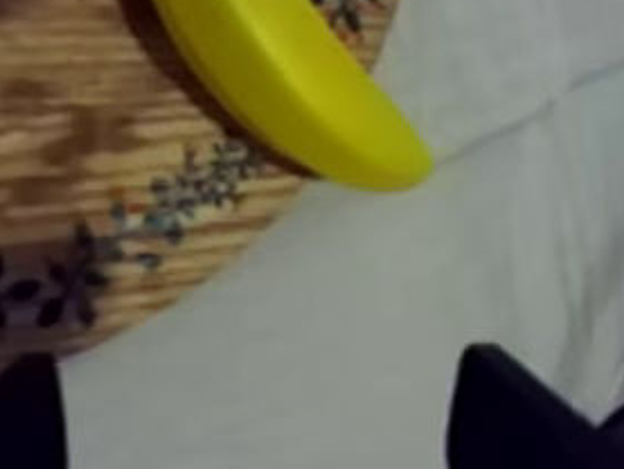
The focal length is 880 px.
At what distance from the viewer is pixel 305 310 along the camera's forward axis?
0.979ft

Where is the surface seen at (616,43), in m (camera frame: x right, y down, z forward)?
(0.137, -0.084, 0.367)

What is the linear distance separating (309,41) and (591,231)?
192 millimetres

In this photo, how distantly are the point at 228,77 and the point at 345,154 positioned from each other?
4.0cm

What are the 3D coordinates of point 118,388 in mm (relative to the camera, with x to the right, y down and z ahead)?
(-60, 48, 266)

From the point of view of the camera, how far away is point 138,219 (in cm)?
25.6

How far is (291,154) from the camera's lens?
25.4 centimetres

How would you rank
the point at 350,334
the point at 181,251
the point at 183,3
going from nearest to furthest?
the point at 183,3, the point at 181,251, the point at 350,334

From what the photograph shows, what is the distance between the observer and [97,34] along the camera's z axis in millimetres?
247

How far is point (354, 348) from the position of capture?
31.2 centimetres

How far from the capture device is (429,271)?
0.325m

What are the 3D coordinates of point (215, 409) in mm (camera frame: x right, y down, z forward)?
(-32, 58, 285)

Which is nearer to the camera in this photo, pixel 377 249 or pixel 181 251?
pixel 181 251

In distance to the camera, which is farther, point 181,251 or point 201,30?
point 181,251

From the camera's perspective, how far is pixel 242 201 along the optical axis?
0.272 m

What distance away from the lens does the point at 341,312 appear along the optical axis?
0.306m

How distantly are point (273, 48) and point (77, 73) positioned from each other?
6.0 cm

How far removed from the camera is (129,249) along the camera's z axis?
0.255m

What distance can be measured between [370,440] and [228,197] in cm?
11.3

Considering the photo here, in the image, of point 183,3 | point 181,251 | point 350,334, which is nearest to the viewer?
point 183,3

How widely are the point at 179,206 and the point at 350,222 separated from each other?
2.66 inches

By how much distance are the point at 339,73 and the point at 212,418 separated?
0.122 metres
